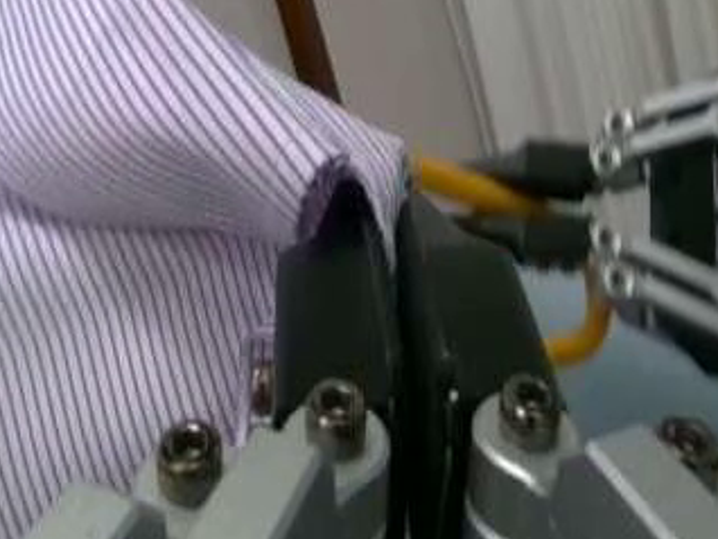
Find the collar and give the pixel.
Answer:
[156,107]

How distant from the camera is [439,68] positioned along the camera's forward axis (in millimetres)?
1242

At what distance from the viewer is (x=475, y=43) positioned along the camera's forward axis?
1267 millimetres

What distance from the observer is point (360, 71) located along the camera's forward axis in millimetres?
1105

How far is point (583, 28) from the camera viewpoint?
1.160m

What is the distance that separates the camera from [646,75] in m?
1.128

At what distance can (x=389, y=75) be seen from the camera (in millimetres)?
1150
